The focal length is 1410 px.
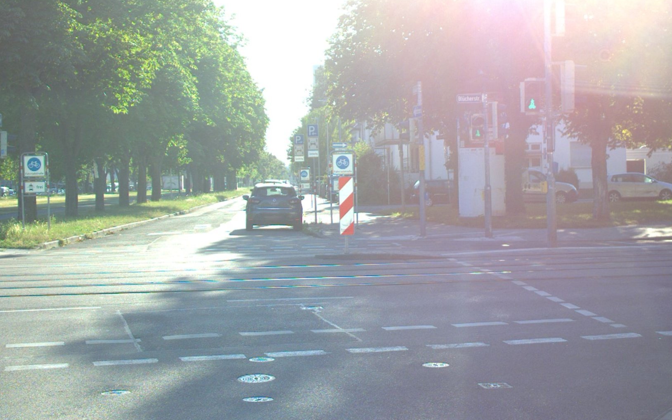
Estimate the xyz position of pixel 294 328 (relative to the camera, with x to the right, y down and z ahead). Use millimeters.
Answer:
(-403, 1144, 13751)

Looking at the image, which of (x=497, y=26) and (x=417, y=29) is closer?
(x=497, y=26)

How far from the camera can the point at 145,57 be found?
53784 mm

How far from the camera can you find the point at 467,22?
36787 millimetres

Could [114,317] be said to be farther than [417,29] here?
No

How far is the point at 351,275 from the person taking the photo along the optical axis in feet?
65.3

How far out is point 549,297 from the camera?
1620 centimetres

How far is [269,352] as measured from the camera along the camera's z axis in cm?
1219

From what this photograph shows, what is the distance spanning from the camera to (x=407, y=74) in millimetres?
45233

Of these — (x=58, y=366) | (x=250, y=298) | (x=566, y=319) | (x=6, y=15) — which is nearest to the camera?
(x=58, y=366)

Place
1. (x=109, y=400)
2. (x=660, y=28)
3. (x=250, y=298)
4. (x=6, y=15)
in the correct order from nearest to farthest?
1. (x=109, y=400)
2. (x=250, y=298)
3. (x=660, y=28)
4. (x=6, y=15)

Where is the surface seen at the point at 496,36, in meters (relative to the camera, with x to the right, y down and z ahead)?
(4.20, -4.50, 36.95)

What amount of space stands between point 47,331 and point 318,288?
4.74 meters

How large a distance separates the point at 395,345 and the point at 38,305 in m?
5.60

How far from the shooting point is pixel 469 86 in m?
38.6

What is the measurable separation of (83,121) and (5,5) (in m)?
24.2

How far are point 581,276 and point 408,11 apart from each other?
25371 mm

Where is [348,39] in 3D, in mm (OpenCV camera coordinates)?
(477, -6539, 54669)

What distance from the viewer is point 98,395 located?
33.0 ft

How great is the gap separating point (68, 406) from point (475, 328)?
16.7 feet

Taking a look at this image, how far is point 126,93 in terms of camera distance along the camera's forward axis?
54.7 metres

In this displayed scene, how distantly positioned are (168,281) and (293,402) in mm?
10206

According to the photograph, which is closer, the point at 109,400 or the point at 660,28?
the point at 109,400
